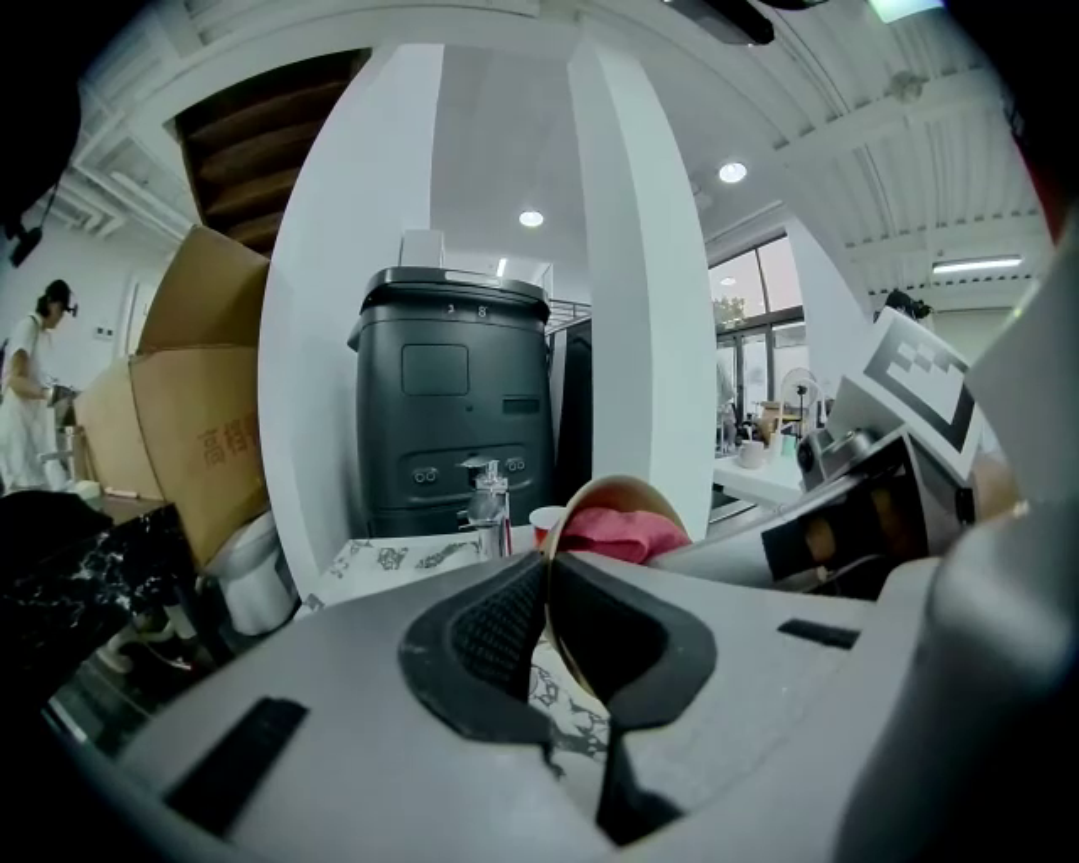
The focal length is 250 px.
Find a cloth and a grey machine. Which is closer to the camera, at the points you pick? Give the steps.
Cloth: pixel (631, 538), depth ≈ 10.9 cm
Grey machine: pixel (450, 349), depth ≈ 58.1 cm
Comparison: 10.9 < 58.1
Closer: cloth
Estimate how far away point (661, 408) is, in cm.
47.9
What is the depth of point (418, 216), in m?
1.741
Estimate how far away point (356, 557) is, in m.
0.290
